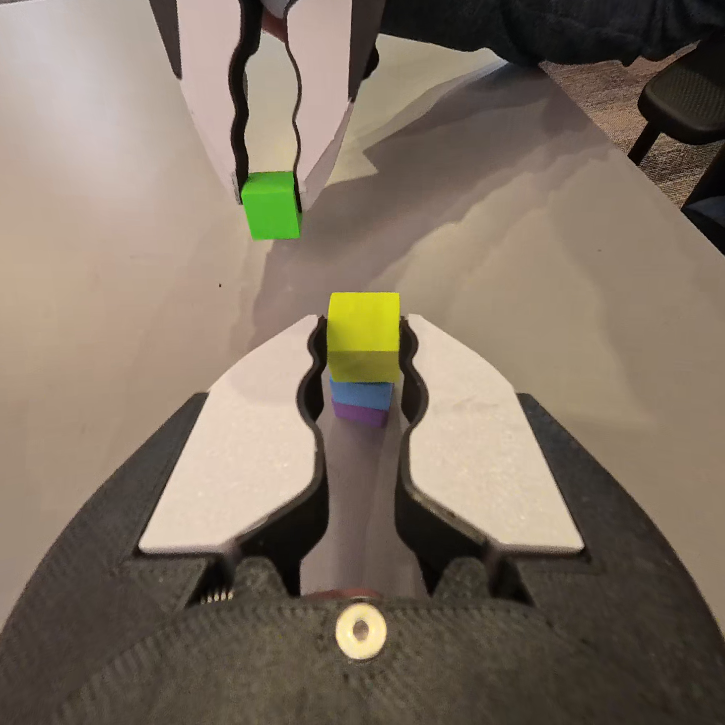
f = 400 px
Pixel column 51, row 230 from pixel column 87, row 372, distance (cm)? Just the number. -> 12.2
Pixel column 306, row 214 from pixel column 144, row 134, distance (cm)? Just the number. -> 16.4
Pixel column 147, row 65 from pixel column 159, row 550, distance (cm)? Just the number. -> 46.2
Would pixel column 92, row 612 be farther from the viewpoint than pixel column 51, row 230? -> No
Find which of pixel column 87, row 372 and pixel column 144, row 134 lies farther from the camera. -> pixel column 144, row 134
